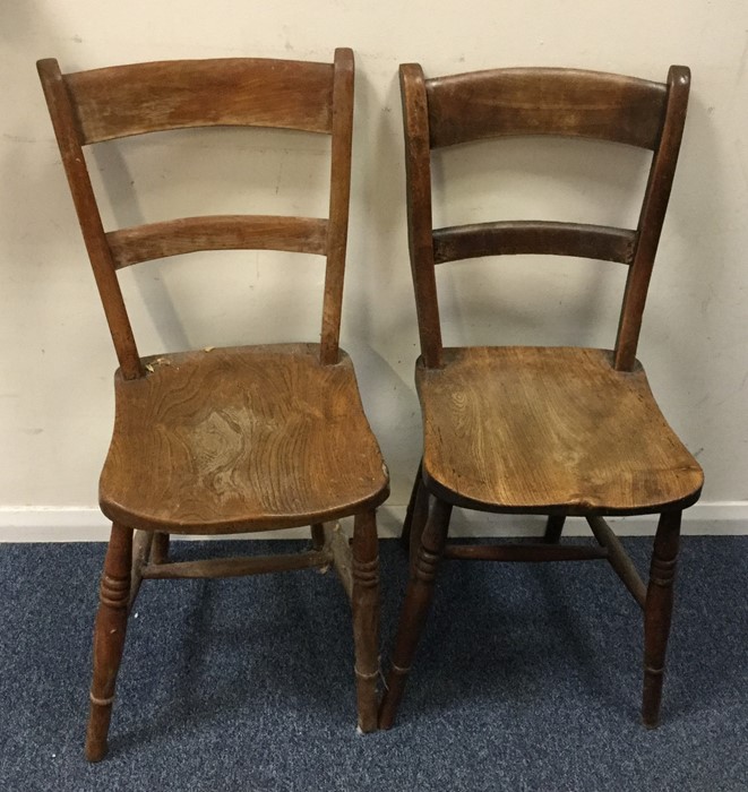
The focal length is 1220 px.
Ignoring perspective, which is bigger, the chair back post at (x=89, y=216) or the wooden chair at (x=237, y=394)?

the wooden chair

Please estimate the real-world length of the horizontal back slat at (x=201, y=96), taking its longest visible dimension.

0.33 meters

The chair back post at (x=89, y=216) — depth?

1.56 meters

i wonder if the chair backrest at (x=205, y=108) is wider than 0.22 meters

yep

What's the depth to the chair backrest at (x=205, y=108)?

1.56 meters

